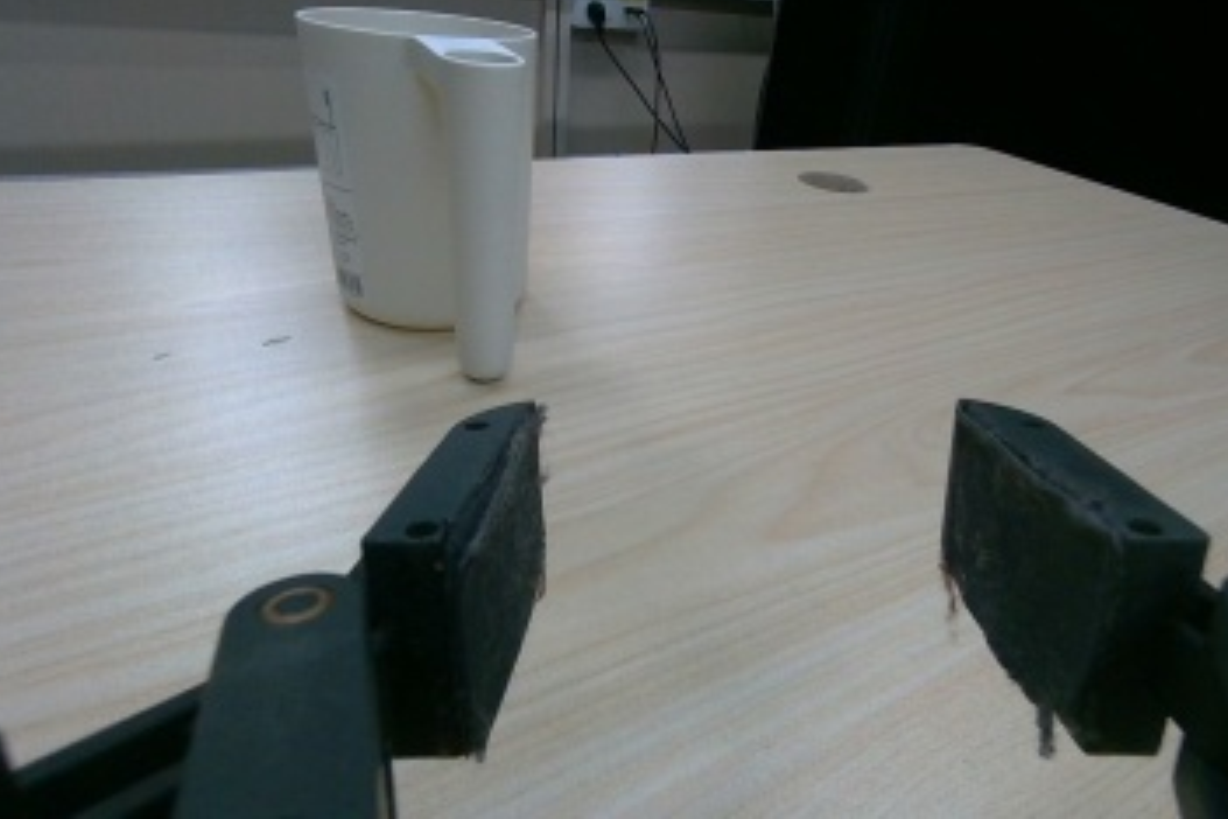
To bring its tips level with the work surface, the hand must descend 2.6 inches.
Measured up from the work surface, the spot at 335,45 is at 3.7 inches.
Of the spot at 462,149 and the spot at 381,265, the spot at 381,265 is lower.
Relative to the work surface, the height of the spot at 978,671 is 0.0 inches.
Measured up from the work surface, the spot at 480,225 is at 2.2 inches.
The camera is 5.1 inches above the work surface.
